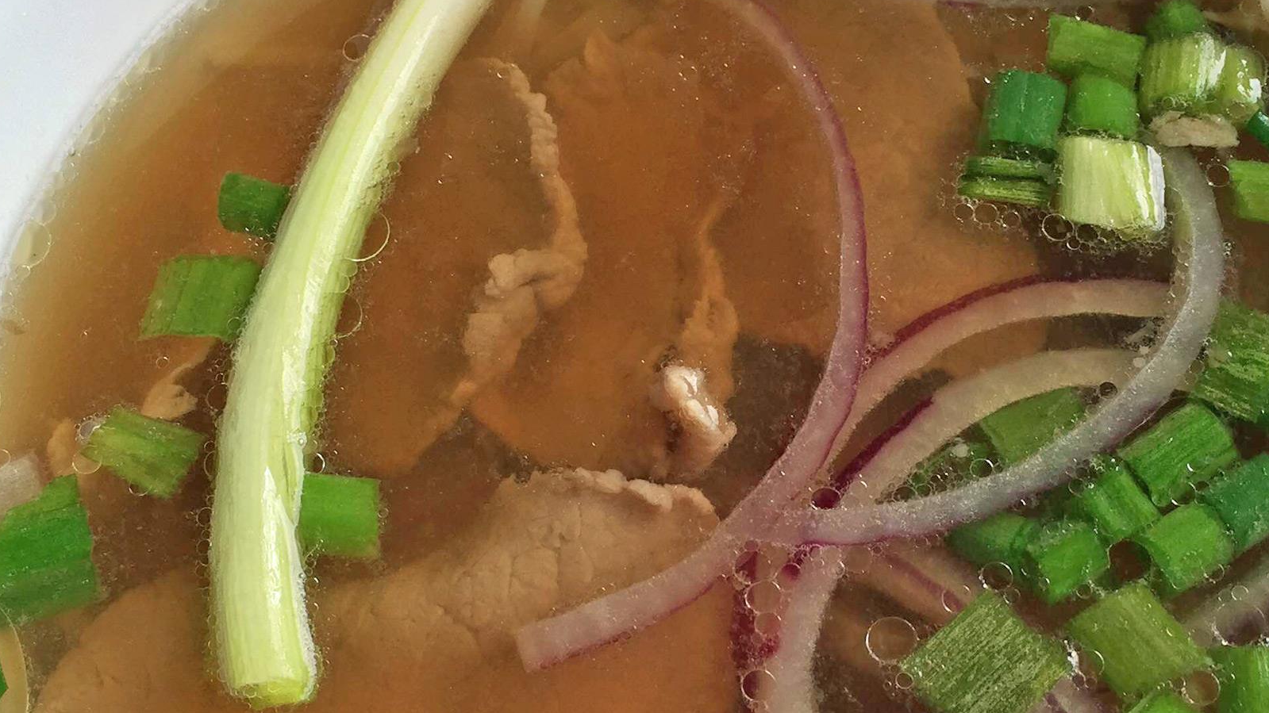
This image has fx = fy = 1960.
Query: Looking at this photo, what's the depth of the sliced red onion at (815,423)?
a. 19.6 centimetres b. 9.8 centimetres
Result: a
Query: Checking: how far is the chopped green onion at (320,296) from my camera right now?
a. 19.5 centimetres b. 9.2 centimetres c. 41.4 centimetres
Result: a
Query: Guess how far the spot at (921,66) is from the lens.
a. 5.0 centimetres b. 10.2 centimetres c. 42.1 centimetres d. 20.7 centimetres
Result: d
Query: What's the z-distance of the spot at (1164,599) from the camera?
a. 44.8 centimetres b. 29.3 centimetres c. 19.1 centimetres d. 68.6 centimetres
Result: c
Query: What's the range from the camera to the spot at (682,475)?
a. 11.1 centimetres b. 19.5 centimetres
Result: b
Query: Is the spot at (55,86) more than 50 centimetres from where the picture was taken?
a. No b. Yes
Result: a
